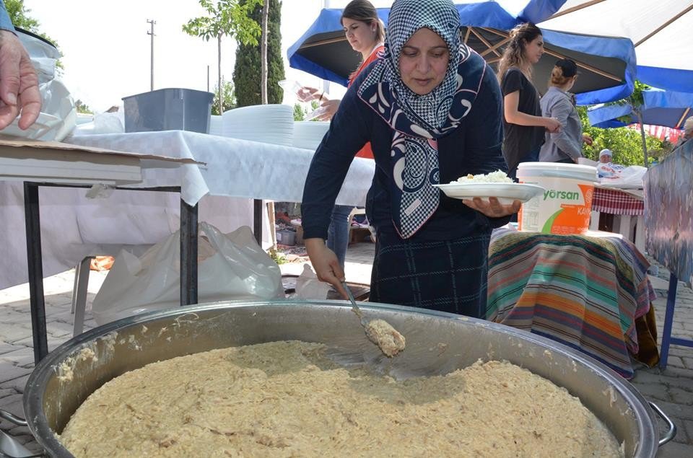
Question: Depth to the metal ladle at (x=378, y=329), please. Report lengths in metres. Tell me briefly.
Answer: 1.60 m or so.

Question: distance camera the white plate at (x=492, y=190)
Report lengths in metres. Answer in a sentence.
Answer: I'd estimate 1.72 m.

Question: Where along the depth axis is the plastic bag at (x=162, y=275), counting from the camera in metres? Answer in a sentence.
Answer: The camera is 2.19 m from the plastic bag at (x=162, y=275).

Question: For this photo, is the point at (x=411, y=264) or the point at (x=58, y=227) closer to the camera? Answer in a sentence.
Answer: The point at (x=411, y=264) is in front.

